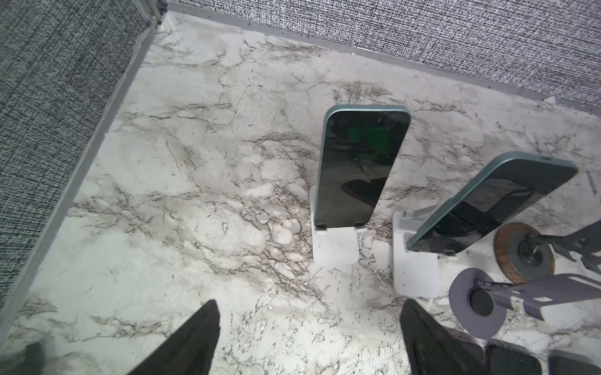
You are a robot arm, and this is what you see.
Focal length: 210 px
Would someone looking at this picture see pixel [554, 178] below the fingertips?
No.
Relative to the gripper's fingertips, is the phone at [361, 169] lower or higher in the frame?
Higher.
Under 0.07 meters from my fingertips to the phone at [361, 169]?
No.
